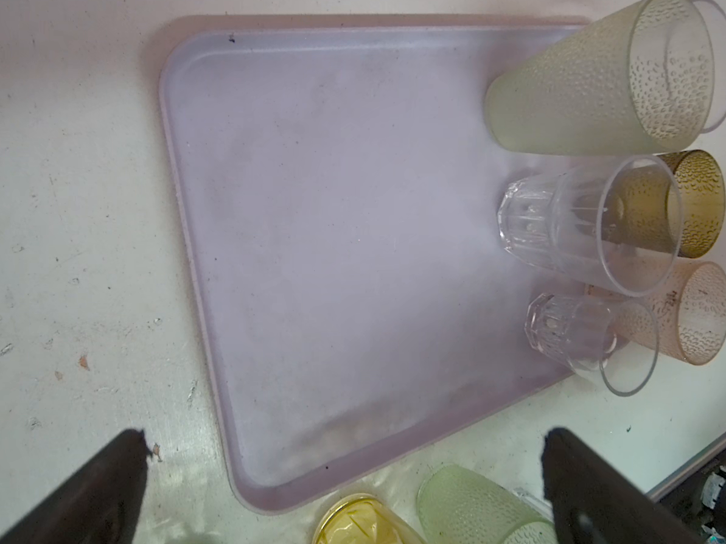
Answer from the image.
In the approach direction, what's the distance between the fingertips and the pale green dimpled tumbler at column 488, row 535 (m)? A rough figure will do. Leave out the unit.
0.08
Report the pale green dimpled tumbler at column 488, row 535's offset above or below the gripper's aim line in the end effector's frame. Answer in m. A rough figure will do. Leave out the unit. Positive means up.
-0.18
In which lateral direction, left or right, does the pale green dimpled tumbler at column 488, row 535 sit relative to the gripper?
right
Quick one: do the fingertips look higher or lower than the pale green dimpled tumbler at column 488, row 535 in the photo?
higher
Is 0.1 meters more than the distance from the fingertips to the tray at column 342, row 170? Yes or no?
no
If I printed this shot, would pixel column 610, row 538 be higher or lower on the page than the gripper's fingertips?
lower
